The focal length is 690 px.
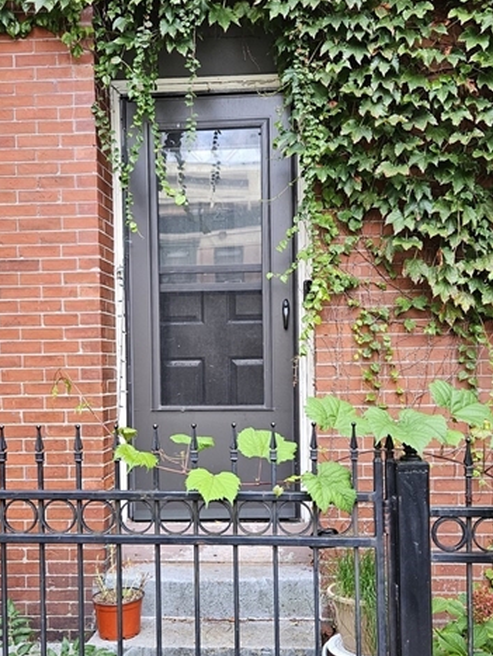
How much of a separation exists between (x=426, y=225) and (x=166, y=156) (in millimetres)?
1678

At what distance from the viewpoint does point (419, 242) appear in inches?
148

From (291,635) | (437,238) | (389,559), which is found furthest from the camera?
(437,238)

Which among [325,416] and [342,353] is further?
[342,353]

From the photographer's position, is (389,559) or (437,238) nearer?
(389,559)

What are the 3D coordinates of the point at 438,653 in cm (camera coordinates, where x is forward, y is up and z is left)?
(253, -124, -73)

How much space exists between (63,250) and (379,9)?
6.99 ft

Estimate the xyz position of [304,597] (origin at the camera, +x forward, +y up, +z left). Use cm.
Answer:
(345, -139, -30)

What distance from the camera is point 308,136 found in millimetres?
3837

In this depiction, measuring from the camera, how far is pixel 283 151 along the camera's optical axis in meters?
3.95

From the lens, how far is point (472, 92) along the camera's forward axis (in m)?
3.76

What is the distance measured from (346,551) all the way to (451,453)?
946 millimetres

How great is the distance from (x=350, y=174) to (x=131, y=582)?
2.46m

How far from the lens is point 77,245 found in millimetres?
3873

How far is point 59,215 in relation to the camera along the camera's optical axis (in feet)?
12.8

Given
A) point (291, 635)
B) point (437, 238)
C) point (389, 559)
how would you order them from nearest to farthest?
point (389, 559)
point (291, 635)
point (437, 238)

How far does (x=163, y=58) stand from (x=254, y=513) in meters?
2.79

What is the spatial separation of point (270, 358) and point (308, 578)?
1.32 meters

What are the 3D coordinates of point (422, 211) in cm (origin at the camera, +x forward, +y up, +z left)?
(380, 62, -95)

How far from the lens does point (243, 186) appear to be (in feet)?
14.2

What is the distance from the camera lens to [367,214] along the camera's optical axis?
155 inches

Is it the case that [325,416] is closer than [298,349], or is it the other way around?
[325,416]

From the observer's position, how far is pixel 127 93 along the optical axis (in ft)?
13.9
